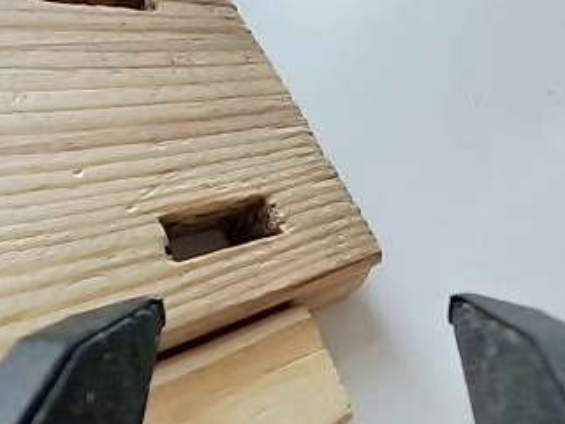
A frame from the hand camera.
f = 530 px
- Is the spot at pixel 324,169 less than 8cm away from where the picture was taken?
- nope
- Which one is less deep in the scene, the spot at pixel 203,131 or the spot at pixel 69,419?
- the spot at pixel 69,419
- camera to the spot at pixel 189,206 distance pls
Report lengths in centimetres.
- 13.9cm
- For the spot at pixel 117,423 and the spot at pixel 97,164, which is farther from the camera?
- the spot at pixel 97,164
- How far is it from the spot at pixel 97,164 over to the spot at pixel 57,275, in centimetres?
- 3.2cm
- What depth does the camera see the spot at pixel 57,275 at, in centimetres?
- 11.6cm
